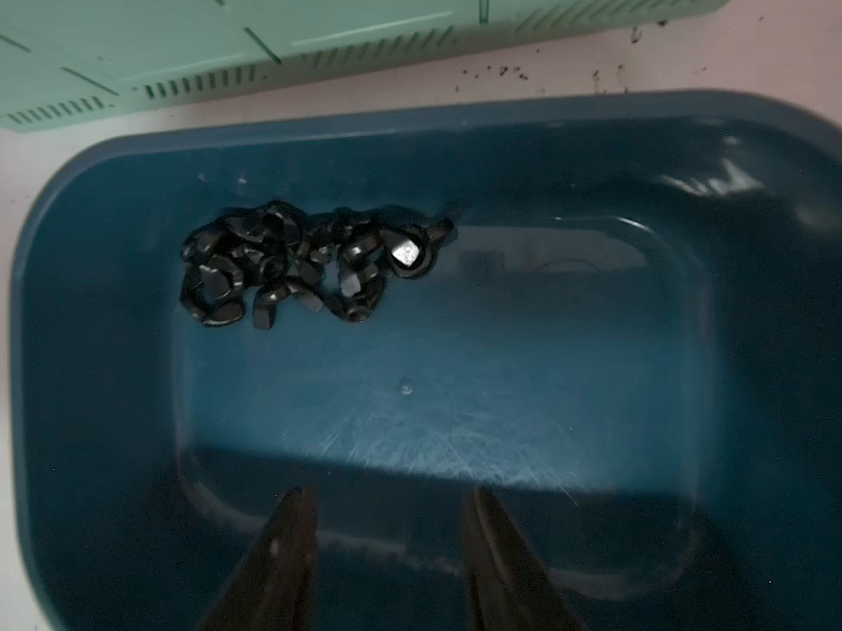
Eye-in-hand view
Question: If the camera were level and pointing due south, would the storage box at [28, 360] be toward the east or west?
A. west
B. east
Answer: B

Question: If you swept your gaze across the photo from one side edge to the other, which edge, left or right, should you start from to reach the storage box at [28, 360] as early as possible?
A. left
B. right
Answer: A

